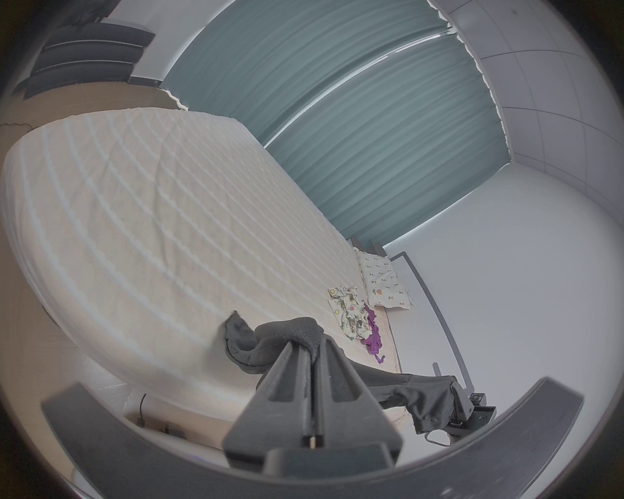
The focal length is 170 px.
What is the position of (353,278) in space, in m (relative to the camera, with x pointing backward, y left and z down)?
(-1.222, -0.311, 0.215)

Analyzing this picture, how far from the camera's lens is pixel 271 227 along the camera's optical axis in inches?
27.35

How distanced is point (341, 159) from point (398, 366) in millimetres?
1866

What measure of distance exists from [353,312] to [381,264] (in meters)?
0.981

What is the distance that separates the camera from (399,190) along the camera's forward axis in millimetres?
1673

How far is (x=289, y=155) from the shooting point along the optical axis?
1.545 m

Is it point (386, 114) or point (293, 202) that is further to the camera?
point (386, 114)

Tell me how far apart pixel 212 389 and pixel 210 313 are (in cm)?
15.4

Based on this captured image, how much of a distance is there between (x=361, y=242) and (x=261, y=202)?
1.622m

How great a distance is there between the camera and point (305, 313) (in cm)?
57.5

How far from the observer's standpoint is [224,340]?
30.1 cm

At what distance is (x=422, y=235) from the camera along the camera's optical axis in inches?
68.74

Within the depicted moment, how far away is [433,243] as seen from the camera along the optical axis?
1.558 metres

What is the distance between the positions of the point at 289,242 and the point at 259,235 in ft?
0.585

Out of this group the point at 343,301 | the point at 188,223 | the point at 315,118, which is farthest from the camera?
the point at 315,118

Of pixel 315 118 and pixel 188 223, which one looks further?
pixel 315 118

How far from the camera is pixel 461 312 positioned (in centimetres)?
95.1

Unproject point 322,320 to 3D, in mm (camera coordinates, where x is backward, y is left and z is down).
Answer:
(-636, -45, 282)

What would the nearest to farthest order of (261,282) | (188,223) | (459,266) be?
(188,223) → (261,282) → (459,266)

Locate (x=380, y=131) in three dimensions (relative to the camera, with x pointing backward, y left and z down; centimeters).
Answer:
(-134.9, -65.9, -113.6)

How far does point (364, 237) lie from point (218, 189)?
1813 millimetres

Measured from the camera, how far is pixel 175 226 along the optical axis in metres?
0.339

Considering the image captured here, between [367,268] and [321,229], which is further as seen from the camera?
[367,268]
